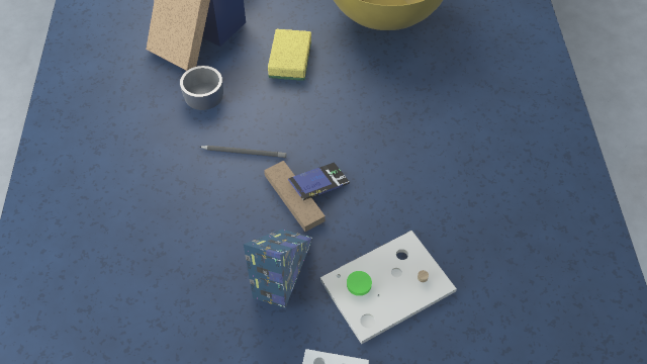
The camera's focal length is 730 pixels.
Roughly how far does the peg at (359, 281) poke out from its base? ~0.8 cm
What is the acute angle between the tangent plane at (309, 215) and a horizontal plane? ~0°
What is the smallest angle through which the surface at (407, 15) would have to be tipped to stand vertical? ~11°
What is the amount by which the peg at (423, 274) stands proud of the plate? ~0.8 cm
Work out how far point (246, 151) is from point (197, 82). ~18.2 cm
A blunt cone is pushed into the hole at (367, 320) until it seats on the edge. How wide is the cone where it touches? ~2.1 cm
